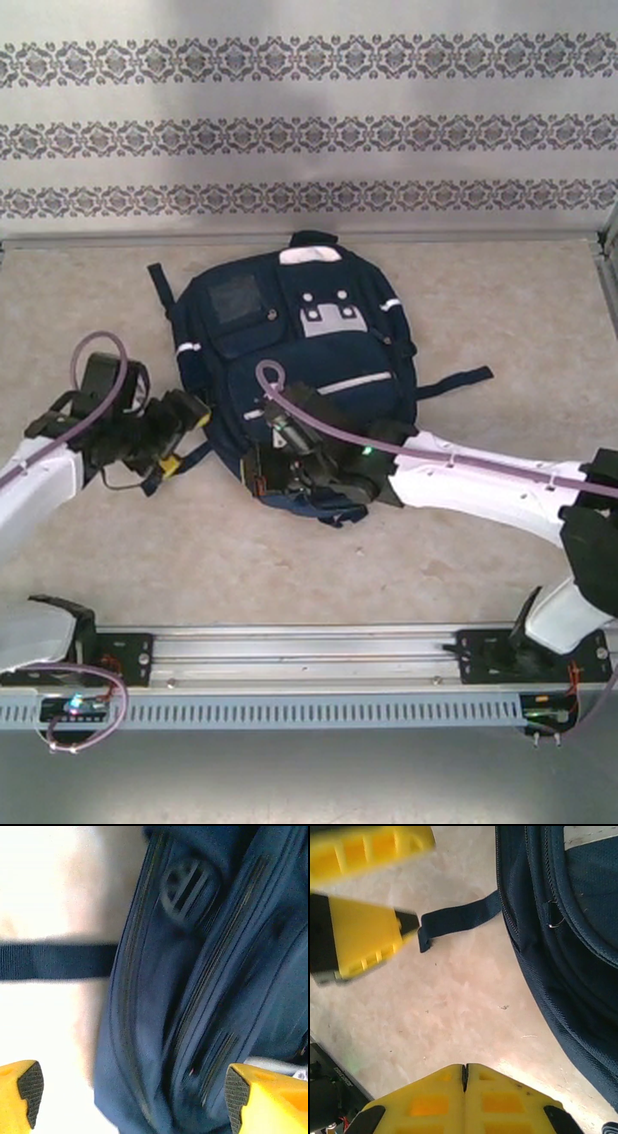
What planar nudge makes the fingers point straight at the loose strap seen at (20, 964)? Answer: left by 6.6 centimeters, up by 1.7 centimeters
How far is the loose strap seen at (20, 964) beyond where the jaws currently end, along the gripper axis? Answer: 6.7 centimeters
